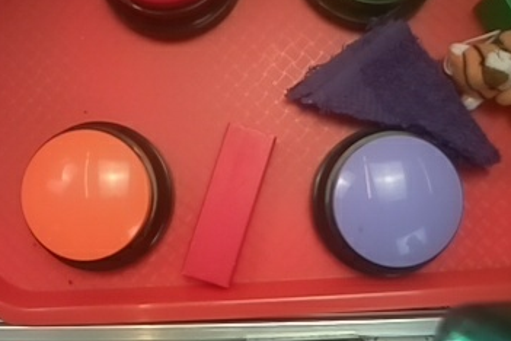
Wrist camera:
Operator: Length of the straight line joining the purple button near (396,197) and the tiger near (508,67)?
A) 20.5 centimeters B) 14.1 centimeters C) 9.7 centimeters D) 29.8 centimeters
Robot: C
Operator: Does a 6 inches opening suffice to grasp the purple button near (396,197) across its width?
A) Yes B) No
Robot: A
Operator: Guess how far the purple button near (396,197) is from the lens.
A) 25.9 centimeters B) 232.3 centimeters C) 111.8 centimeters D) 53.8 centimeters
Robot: A
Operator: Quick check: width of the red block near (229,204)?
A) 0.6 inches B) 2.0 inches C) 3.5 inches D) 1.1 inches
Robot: D
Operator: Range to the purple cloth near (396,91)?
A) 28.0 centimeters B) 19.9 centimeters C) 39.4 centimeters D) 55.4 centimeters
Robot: A
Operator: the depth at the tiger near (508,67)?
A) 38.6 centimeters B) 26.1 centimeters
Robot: B
